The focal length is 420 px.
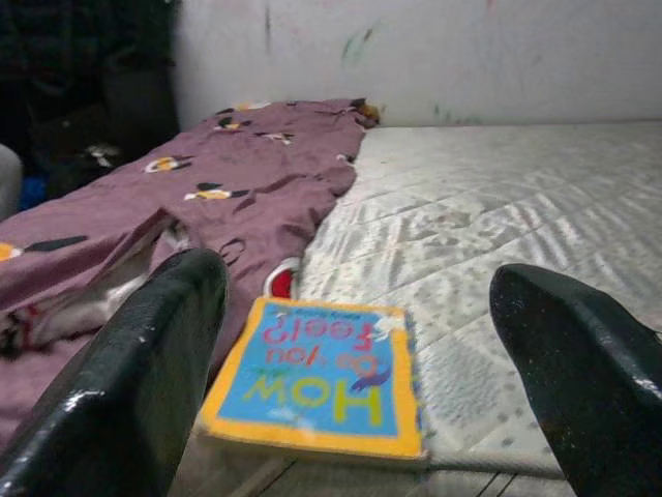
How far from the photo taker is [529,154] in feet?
3.343

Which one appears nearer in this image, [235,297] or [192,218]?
[235,297]

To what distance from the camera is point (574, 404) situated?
0.230 feet

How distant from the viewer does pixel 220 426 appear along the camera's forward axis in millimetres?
300

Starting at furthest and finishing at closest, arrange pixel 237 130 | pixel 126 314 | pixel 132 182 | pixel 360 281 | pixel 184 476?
pixel 237 130, pixel 132 182, pixel 360 281, pixel 184 476, pixel 126 314

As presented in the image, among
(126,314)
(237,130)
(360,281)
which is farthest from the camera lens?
(237,130)

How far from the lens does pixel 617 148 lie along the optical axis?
3.371 ft

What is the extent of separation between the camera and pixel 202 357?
8.6cm

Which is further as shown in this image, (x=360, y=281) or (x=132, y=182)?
(x=132, y=182)

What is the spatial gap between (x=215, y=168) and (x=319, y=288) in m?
0.589

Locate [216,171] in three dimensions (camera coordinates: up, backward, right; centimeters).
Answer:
(17.7, -95.7, -26.4)

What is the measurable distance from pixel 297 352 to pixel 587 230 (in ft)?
1.581

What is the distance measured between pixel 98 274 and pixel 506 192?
673 millimetres

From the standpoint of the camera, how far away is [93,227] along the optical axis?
697mm

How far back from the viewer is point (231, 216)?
68.8 cm

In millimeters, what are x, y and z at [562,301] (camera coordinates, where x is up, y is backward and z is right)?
(-9, -73, 40)

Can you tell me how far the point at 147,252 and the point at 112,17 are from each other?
40.34 inches

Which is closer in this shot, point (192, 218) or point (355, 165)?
point (192, 218)

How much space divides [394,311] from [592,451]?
1.242 ft

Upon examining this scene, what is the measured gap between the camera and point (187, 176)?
36.97 inches

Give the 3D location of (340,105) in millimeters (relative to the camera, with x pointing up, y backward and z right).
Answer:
(488, -1424, 27)

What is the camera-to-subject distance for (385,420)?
310 millimetres

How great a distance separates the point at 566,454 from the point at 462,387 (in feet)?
0.967
